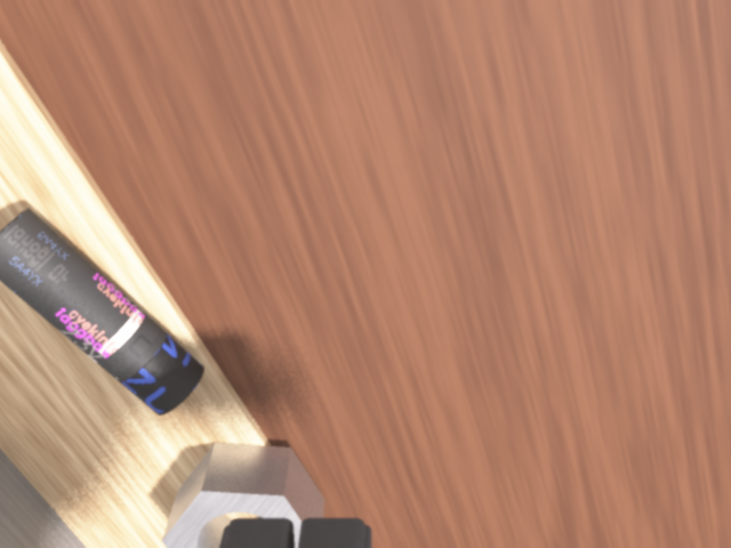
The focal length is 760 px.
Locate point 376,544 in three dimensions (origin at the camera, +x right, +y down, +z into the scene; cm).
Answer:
(0.3, 7.3, 20.7)

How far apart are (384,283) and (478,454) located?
5.5 cm

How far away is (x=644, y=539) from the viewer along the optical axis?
206 mm

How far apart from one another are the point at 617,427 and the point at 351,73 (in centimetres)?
10.9

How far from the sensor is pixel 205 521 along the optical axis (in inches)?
6.95

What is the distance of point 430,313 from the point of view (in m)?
0.174

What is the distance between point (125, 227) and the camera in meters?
0.165

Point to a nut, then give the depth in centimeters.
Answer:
(241, 490), 17.4 centimeters

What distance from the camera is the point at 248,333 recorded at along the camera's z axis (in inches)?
6.97

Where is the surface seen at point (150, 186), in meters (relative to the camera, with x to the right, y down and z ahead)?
(-0.045, -0.018, 0.161)

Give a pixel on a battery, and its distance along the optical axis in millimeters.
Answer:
(90,312), 156 millimeters

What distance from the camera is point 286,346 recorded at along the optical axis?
0.586 feet

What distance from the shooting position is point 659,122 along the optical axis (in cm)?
15.3

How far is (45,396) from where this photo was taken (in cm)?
18.2

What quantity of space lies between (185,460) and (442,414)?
6.4 cm

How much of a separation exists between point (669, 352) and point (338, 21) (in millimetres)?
107
